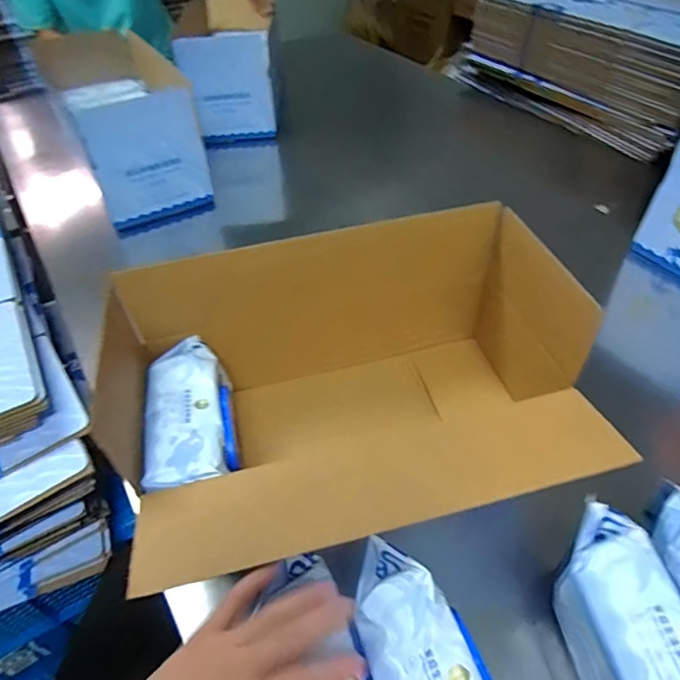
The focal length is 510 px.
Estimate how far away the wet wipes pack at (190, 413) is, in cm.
51.3
